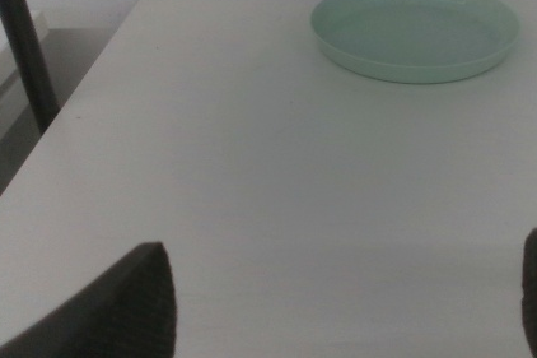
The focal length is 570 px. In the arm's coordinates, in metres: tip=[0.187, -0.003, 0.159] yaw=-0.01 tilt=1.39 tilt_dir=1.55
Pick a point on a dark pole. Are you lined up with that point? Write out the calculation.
Dark pole: at (10, 14)
Spot straight below the gripper: below the picture
Gap right in the picture ≈ -0.219 m
Gap up in the picture ≈ 0.296 m
Picture right, in the arm's axes = (cos(yaw), sin(yaw)) = (cos(-0.01), sin(-0.01)) = (1.000, -0.010)
Picture up, in the arm's axes = (-sin(yaw), cos(yaw)) = (0.010, 1.000)
Move = gap right × picture right + gap up × picture up = -0.219 × (1.000, -0.010) + 0.296 × (0.010, 1.000) = (-0.216, 0.298) m
Goal = tip + move = (0.187, -0.003) + (-0.216, 0.298) = (-0.029, 0.295) m
Length of the move = √((-0.216)² + 0.298²) = 0.368 m
Lined up (within 0.02 m)? 0.368 ≥ 0.02, so no
